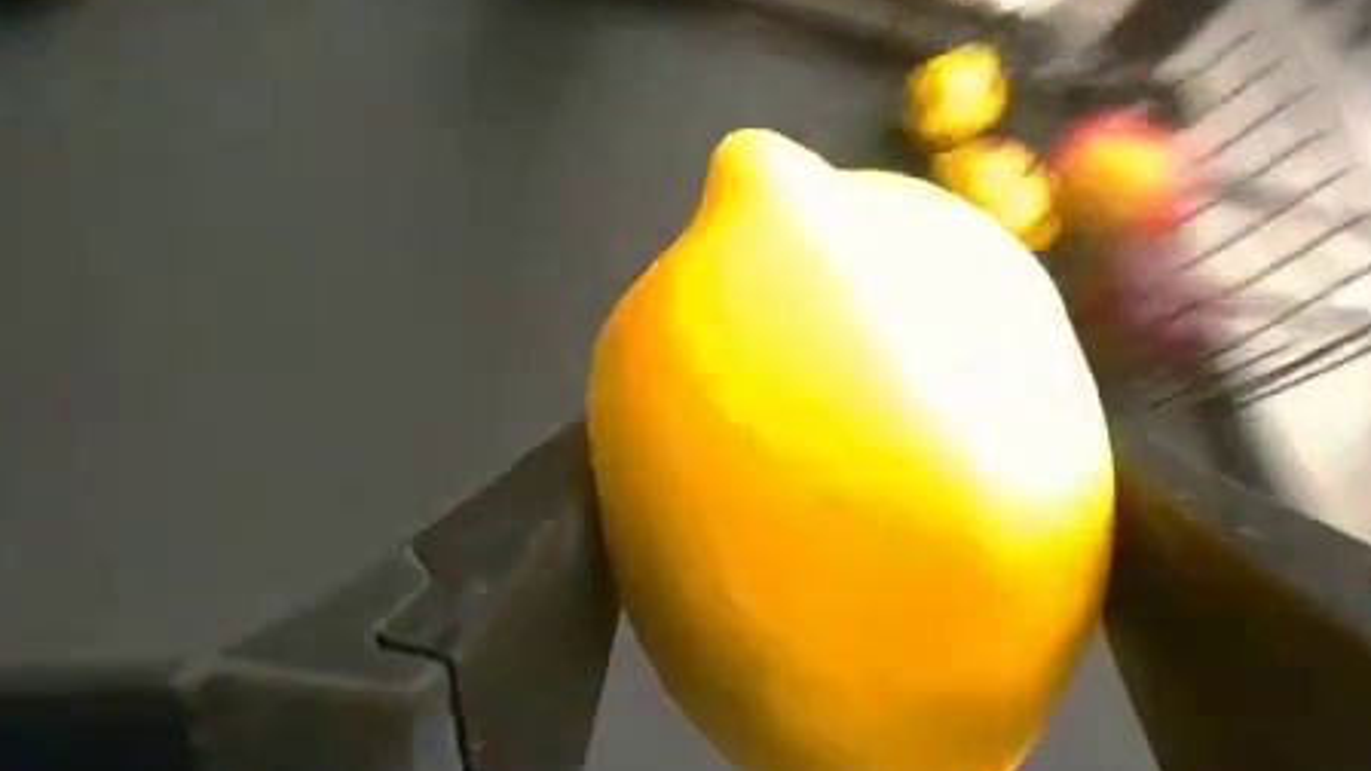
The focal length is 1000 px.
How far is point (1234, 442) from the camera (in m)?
0.537
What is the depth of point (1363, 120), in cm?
320.1
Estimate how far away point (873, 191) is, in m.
0.091
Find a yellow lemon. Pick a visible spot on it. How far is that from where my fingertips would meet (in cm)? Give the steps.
Where the fingertips would meet: at (860, 462), depth ≈ 10.9 cm
Yellow lemon: at (849, 429), depth ≈ 7.8 cm
Ahead = object depth - fingertip depth = 7.8 - 10.9 = -3.1 cm
Right of the fingertips ≈ -0.4 cm
Down from the fingertips ≈ -0.8 cm
Total distance = √(ahead² + right² + down²) = √((-3.1)² + (-0.4)² + (-0.8)²) = 3.2 cm
